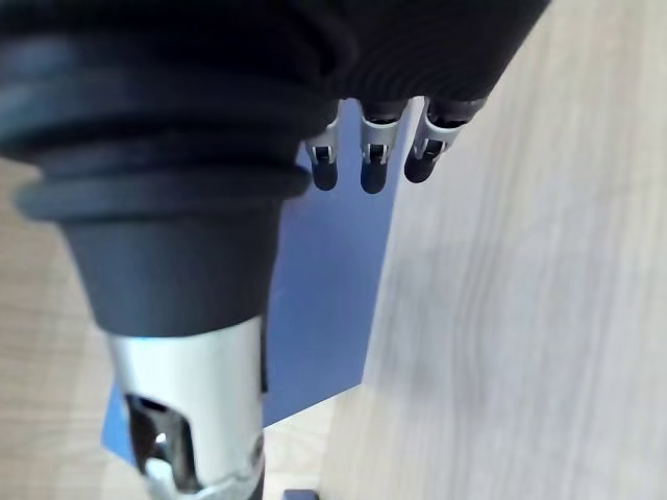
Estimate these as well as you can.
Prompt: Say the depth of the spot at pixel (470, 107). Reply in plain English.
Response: Around 0.089 m.

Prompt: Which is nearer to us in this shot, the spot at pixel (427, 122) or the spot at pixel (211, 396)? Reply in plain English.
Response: I'd say the spot at pixel (211, 396).

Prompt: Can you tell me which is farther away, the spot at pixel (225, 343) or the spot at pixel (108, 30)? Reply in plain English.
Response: Looks like the spot at pixel (225, 343).

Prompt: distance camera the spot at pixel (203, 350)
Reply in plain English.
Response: Close to 0.061 m.

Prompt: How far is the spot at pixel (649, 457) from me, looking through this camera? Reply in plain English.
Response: Estimated at 0.120 m.

